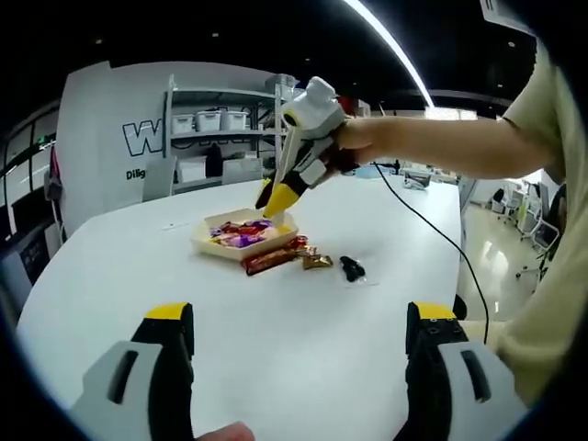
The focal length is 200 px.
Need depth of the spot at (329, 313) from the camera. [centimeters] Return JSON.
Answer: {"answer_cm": 19.1}
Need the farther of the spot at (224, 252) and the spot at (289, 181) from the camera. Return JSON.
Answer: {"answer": "spot at (224, 252)"}
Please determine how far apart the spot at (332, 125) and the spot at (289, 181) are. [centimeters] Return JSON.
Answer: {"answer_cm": 9.6}
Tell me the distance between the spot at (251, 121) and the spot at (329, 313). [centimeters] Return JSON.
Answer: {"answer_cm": 329.6}
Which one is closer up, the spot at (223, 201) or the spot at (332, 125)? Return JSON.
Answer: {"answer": "spot at (332, 125)"}
